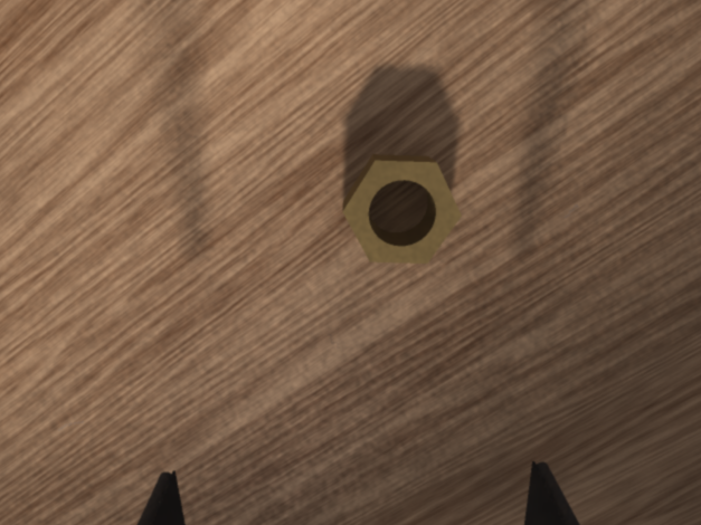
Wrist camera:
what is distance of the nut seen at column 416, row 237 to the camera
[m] 0.132 m
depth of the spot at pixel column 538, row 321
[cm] 15.0 cm
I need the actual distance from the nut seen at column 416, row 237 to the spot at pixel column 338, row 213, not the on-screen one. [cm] 2.3 cm
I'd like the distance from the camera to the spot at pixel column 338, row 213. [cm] 14.0 cm
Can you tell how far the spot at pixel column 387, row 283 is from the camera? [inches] 5.8 in
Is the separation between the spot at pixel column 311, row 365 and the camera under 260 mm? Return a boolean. true
